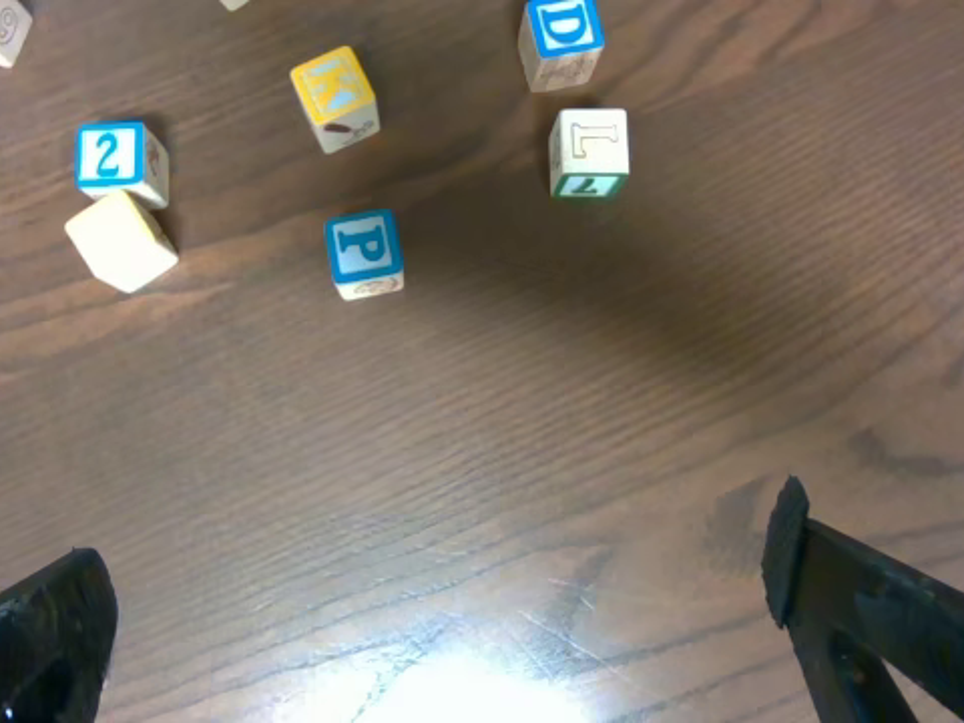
> What's the z-distance of the white block @ 117,233 from the camera?
282 millimetres
> What's the white block @ 117,233's width?
33 millimetres
